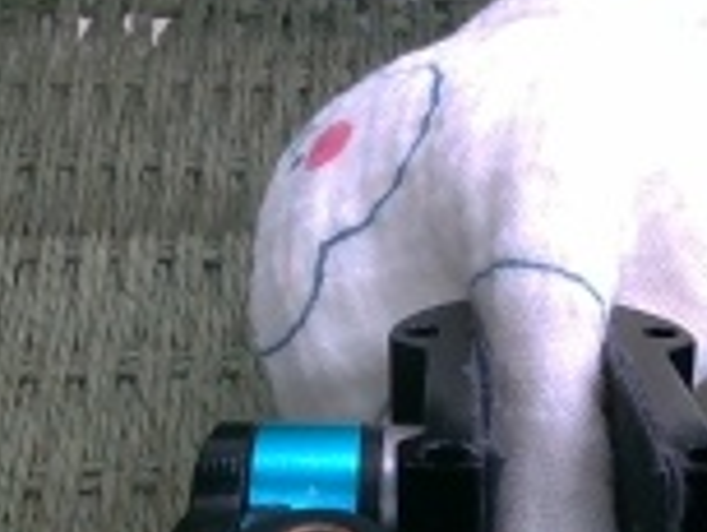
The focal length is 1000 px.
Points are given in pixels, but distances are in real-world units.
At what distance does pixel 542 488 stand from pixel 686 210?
0.144 ft

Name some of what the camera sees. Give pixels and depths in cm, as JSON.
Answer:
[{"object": "white cloth", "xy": [566, 178], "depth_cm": 11.0}, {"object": "green woven basket", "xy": [30, 316], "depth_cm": 21.2}]

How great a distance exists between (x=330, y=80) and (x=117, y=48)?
0.176ft

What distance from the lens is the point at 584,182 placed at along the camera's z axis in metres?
0.110

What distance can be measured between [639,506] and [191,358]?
0.450 ft

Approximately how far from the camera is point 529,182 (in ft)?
0.359

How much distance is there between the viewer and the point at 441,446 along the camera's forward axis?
81mm

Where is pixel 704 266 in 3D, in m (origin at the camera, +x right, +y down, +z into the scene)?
(0.042, 0.000, 0.118)

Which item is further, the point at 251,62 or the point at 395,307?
the point at 251,62

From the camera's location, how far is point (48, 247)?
0.222 meters

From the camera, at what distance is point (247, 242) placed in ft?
0.737

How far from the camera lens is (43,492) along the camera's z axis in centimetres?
18.9

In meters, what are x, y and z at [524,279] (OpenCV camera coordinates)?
(0.018, 0.002, 0.102)

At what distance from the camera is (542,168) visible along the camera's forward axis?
11.0 cm

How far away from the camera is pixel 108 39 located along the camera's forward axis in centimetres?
26.1

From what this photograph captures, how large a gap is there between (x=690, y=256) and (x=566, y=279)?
0.025m
